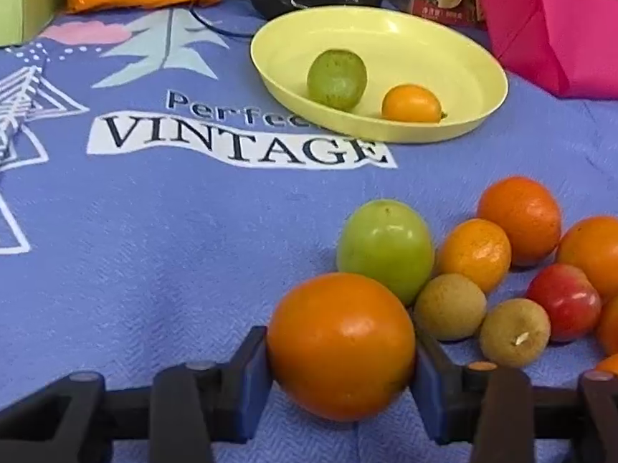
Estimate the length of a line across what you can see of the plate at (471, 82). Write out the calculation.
Physical size ≈ 17.6 cm
Edges: (249, 49), (502, 103)
Size in the image = √((502 - 249)² + (103 - 49)²) = 259 px
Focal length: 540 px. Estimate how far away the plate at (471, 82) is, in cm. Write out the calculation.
Distance = focal length · physical size / size in the image = 540 · 17.6 / 259 = 36.7 cm
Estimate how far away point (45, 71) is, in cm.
33.2
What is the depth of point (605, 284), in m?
0.204
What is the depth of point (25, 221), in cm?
21.1
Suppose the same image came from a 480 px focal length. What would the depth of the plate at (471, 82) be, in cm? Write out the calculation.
Distance = focal length · physical size / size in the image = 480 · 17.6 / 259 = 32.6 cm
